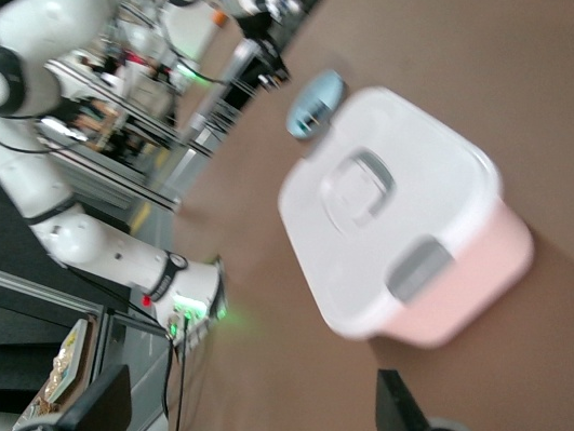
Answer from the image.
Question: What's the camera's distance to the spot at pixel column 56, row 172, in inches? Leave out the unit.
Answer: 32.8

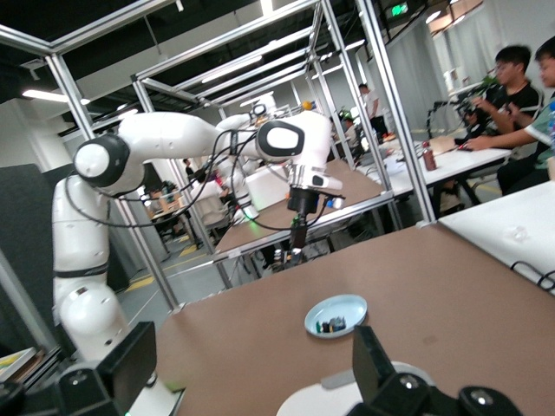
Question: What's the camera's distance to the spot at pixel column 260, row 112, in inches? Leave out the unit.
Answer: 34.1

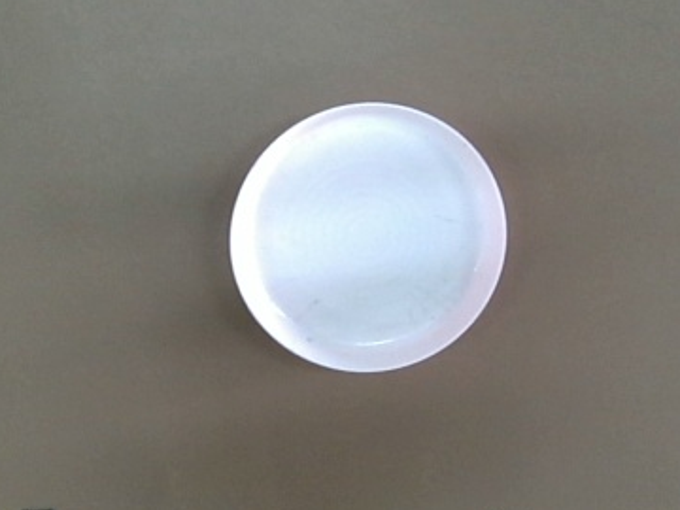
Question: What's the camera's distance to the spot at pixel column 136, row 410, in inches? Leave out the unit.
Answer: 20.7

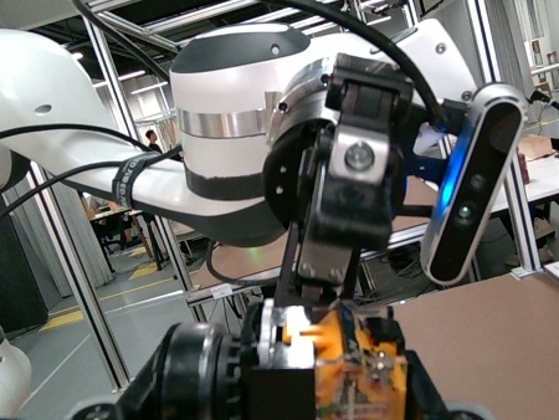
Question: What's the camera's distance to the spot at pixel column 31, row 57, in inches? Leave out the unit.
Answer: 17.2

